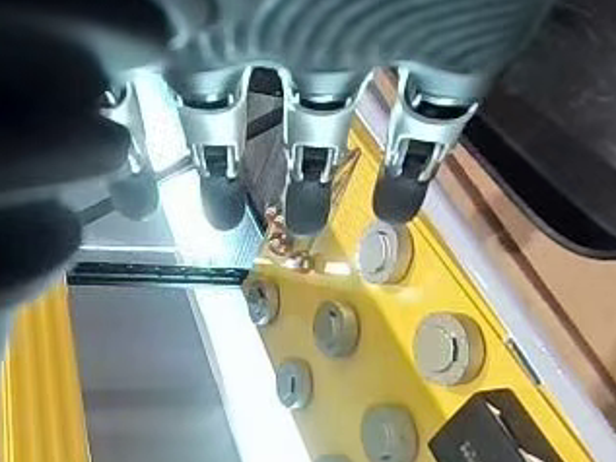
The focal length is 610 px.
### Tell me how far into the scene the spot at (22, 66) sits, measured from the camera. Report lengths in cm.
6.0

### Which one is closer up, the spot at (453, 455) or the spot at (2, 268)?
spot at (2, 268)

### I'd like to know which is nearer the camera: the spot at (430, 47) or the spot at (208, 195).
spot at (430, 47)

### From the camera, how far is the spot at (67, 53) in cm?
6.3

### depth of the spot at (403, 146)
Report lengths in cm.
15.4

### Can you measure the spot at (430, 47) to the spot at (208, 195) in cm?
10.5

